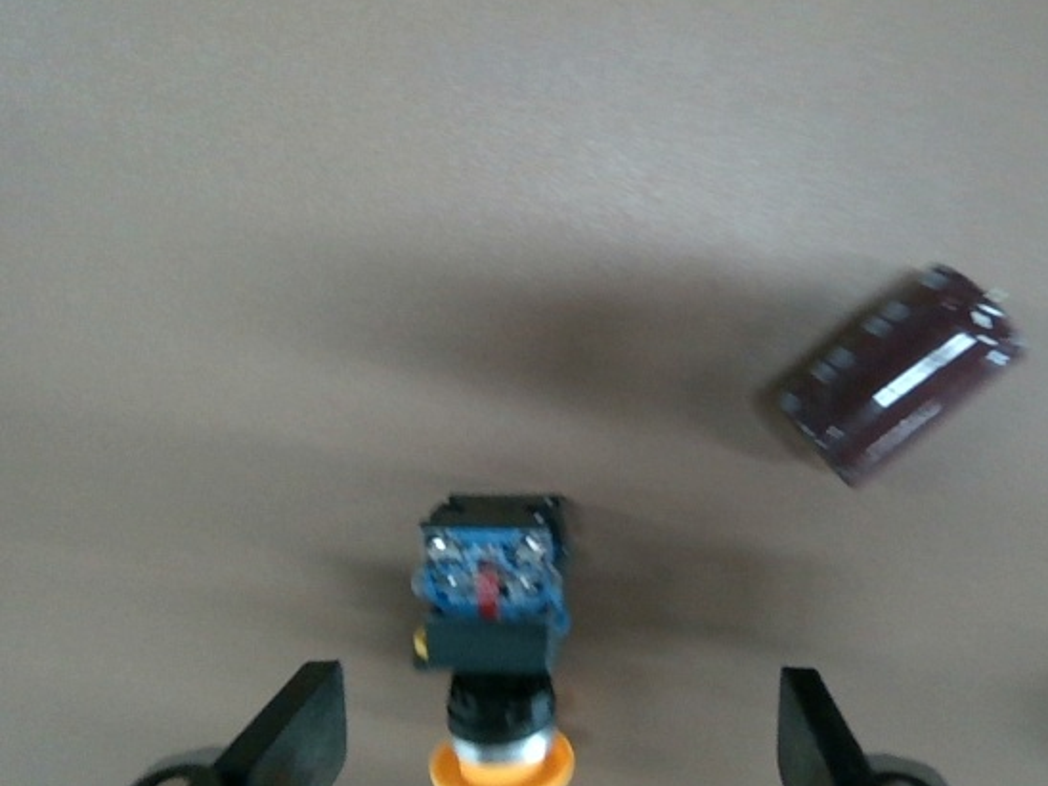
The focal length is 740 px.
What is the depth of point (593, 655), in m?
0.217
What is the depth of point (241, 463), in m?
0.209
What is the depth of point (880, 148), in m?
0.182
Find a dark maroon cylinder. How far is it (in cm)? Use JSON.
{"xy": [886, 377], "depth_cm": 17.0}
